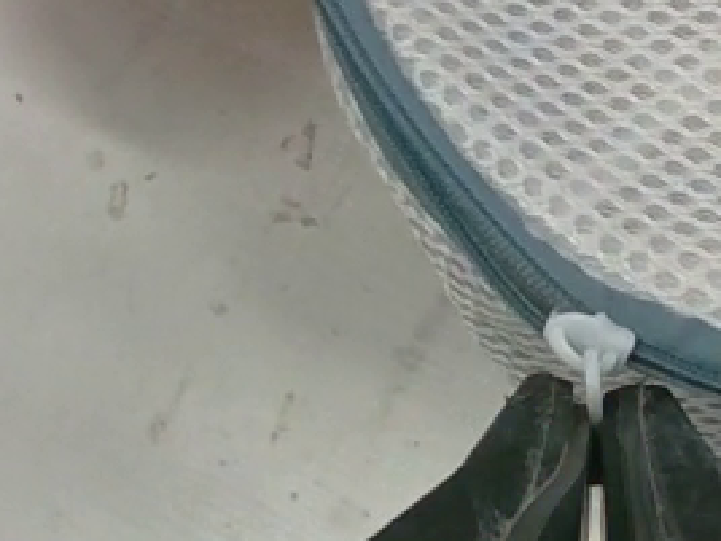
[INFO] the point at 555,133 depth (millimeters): 157
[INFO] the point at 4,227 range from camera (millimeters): 385
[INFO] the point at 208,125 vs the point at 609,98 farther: point at 208,125
